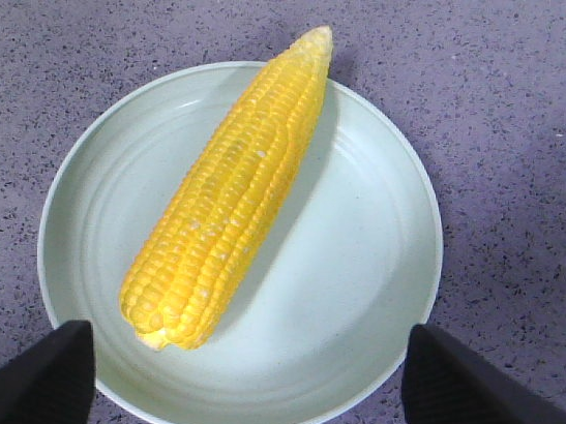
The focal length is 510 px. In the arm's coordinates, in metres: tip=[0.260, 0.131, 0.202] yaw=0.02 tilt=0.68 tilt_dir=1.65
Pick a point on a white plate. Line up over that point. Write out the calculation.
White plate: pixel (309, 336)
Spot straight below the gripper: (256, 375)
Offset right in the picture ≈ 0.025 m
Offset up in the picture ≈ 0.019 m
Picture right, in the arm's axes = (cos(yaw), sin(yaw)) = (cos(0.02), sin(0.02)) = (1.000, 0.020)
Picture up, in the arm's axes = (-sin(yaw), cos(yaw)) = (-0.020, 1.000)
Move = offset right · picture right + offset up · picture up = 0.025 · (1.000, 0.020) + 0.019 · (-0.020, 1.000) = (0.025, 0.019) m
Goal = tip + move = (0.260, 0.131) + (0.025, 0.019) = (0.285, 0.150) m
Distance to move = √(0.025² + 0.019²) = 0.031 m
Lined up before the move (within 0.02 m)? 0.031 ≥ 0.02, so no
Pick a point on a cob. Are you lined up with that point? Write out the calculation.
Cob: pixel (185, 274)
Spot straight below the gripper: (256, 375)
Offset right in the picture ≈ -0.030 m
Offset up in the picture ≈ 0.040 m
Picture right, in the arm's axes = (cos(yaw), sin(yaw)) = (cos(0.02), sin(0.02)) = (1.000, 0.020)
Picture up, in the arm's axes = (-sin(yaw), cos(yaw)) = (-0.020, 1.000)
Move = offset right · picture right + offset up · picture up = -0.030 · (1.000, 0.020) + 0.040 · (-0.020, 1.000) = (-0.031, 0.039) m
Goal = tip + move = (0.260, 0.131) + (-0.031, 0.039) = (0.229, 0.170) m
Distance to move = √((-0.031)² + 0.039²) = 0.050 m
Lined up (within 0.02 m)? 0.050 ≥ 0.02, so no
